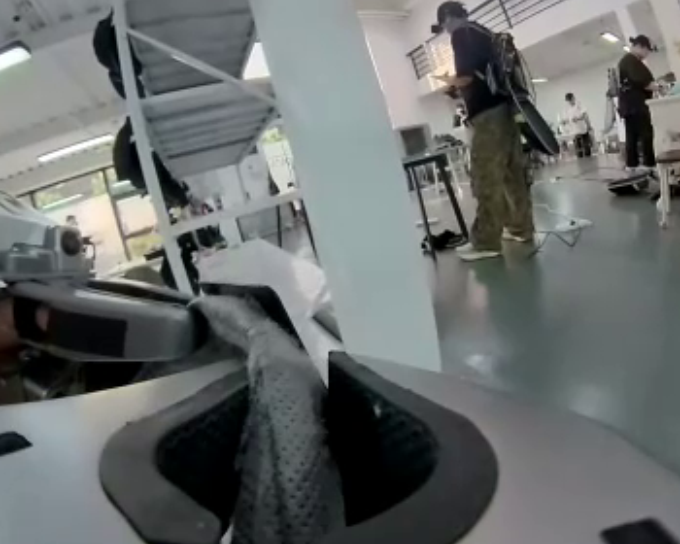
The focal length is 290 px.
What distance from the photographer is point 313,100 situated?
66.3 centimetres

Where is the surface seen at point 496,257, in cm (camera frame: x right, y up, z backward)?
(100.0, 6.8, -180.7)

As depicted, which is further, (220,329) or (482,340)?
(482,340)

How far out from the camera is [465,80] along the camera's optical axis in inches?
60.12

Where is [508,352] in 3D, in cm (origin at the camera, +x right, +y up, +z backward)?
(60.1, -30.2, -101.2)

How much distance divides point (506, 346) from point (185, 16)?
5.740 ft

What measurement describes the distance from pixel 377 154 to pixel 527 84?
5.219 feet

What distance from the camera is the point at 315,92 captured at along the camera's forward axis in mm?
659

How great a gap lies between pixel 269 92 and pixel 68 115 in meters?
3.786

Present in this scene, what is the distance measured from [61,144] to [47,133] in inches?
9.40

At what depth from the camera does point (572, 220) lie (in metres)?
1.881

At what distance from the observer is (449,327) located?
1.277 m

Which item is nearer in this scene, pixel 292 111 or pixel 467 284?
pixel 292 111

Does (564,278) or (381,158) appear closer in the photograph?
(381,158)

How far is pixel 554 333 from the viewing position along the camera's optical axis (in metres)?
1.009

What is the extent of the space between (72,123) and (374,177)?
13.637 ft

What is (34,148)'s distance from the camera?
7.851 ft

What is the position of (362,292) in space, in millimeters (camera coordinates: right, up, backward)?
(63, -57, -832)

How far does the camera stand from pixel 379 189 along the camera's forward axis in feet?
2.564

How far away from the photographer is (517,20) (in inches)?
149.55

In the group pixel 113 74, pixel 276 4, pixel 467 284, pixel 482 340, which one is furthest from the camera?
pixel 467 284

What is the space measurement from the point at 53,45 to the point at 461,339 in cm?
315.2

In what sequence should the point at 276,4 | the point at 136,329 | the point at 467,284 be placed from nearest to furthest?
1. the point at 136,329
2. the point at 276,4
3. the point at 467,284
